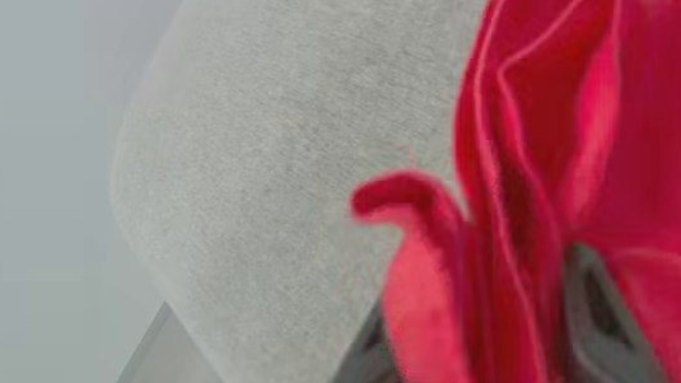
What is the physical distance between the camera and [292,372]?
0.848 ft

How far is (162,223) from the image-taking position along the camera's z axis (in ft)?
1.260

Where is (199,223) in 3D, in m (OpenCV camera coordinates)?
(-0.071, 0.017, 0.351)

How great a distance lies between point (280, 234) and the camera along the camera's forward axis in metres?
0.291

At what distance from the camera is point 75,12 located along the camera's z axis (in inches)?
25.90

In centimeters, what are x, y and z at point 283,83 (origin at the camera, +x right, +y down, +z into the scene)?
(-2.7, -5.4, 32.8)

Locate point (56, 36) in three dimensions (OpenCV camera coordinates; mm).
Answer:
(-261, -146, 667)

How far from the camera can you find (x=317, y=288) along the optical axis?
0.857 feet

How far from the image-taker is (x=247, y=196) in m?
0.322

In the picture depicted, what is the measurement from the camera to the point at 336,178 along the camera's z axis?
270mm

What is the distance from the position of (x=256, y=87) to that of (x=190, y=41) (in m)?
0.115

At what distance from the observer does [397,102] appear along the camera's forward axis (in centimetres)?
25.5

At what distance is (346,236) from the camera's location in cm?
25.4
